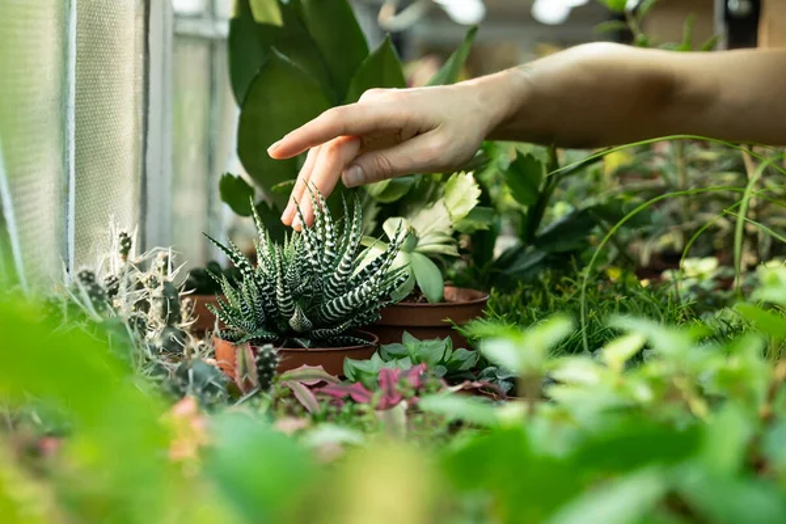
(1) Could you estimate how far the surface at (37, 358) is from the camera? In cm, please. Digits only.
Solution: 61.3
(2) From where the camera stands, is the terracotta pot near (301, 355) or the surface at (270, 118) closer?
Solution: terracotta pot near (301, 355)
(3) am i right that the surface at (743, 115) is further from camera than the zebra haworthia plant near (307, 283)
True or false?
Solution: true
